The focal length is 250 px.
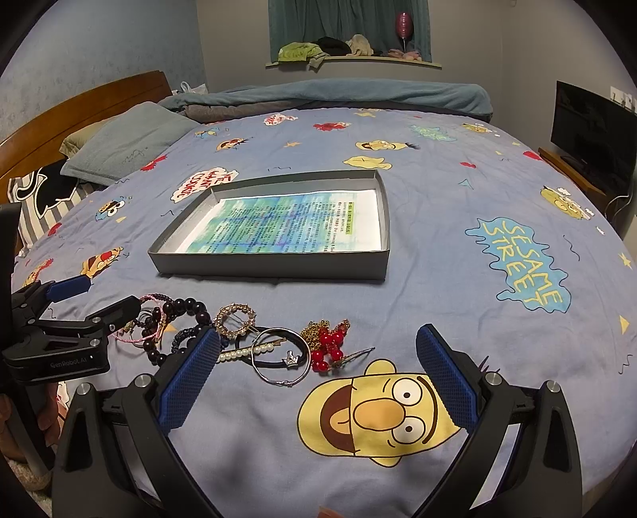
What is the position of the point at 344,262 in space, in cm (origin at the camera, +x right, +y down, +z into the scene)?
(2.6, 0.1, 21.9)

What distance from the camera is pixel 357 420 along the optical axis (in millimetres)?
146

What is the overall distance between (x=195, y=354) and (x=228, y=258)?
6.42 inches

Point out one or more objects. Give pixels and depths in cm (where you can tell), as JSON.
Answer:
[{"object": "pearl clip", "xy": [246, 353], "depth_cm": 18.7}, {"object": "grey shallow box", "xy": [270, 265], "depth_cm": 23.6}, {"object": "gold ring brooch", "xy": [235, 319]}, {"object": "blue cartoon bedspread", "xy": [458, 187], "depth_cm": 35.6}, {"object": "television", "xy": [593, 136]}, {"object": "black hair tie", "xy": [278, 357]}]

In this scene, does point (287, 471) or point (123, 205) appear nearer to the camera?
point (287, 471)

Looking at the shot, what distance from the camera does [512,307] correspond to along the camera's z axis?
182 mm

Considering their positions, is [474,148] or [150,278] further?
[474,148]

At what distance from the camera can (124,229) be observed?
0.40m

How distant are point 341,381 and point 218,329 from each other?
4.54 inches

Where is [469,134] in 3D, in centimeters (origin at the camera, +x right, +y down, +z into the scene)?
(51.0, -41.8, 61.7)

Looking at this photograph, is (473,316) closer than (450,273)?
Yes

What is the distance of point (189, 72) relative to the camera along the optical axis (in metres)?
1.51

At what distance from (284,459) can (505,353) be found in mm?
196

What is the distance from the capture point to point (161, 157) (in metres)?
0.71

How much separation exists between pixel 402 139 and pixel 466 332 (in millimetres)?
578

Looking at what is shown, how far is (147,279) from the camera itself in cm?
28.0

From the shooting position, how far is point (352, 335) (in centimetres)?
19.1

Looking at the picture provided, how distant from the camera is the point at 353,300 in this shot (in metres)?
0.22
